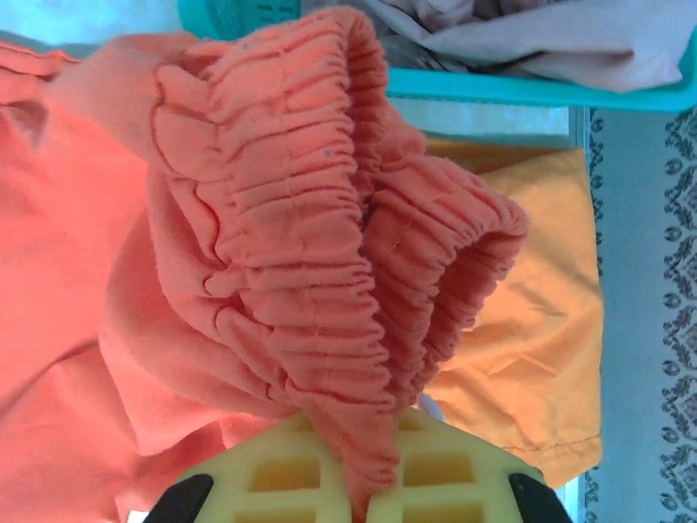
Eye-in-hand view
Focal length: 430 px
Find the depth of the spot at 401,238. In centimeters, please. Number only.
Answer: 7.2
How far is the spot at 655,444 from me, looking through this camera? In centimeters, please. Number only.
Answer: 38.5
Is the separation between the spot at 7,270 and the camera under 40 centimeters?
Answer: Yes
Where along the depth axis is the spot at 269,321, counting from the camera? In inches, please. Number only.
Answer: 2.7
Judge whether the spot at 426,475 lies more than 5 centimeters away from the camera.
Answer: Yes
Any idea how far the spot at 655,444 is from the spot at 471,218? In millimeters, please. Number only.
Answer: 441
